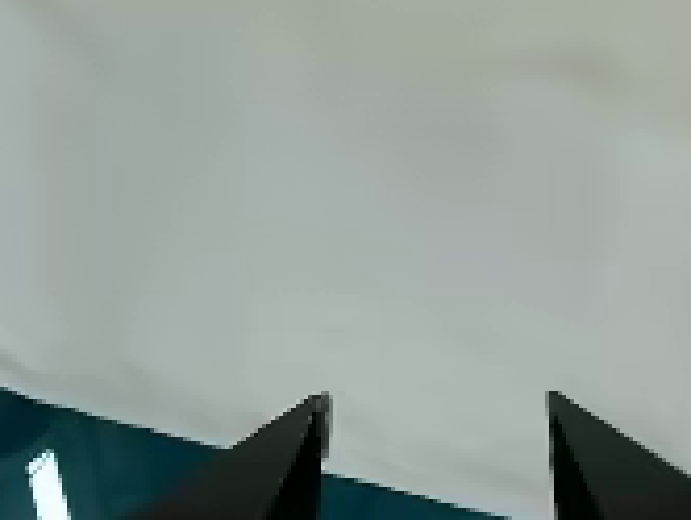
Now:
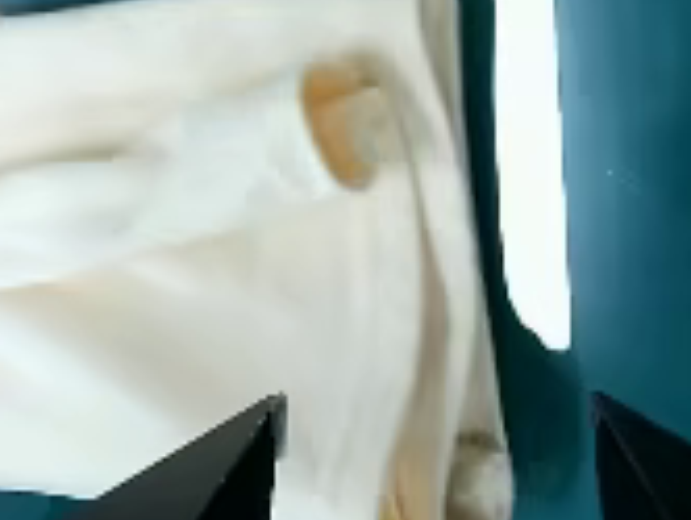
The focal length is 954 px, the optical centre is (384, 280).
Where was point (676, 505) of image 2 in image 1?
on the gripper
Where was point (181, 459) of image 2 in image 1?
on the gripper
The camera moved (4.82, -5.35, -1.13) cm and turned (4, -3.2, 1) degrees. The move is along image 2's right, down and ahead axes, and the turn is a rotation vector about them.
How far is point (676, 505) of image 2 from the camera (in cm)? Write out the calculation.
Same point in image 1: it moves with the camera, so can't triangulate
Depth by eye ≈ 13.2 cm
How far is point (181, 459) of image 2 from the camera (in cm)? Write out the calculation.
Same point in image 1: it moves with the camera, so can't triangulate
Depth by eye ≈ 13.7 cm
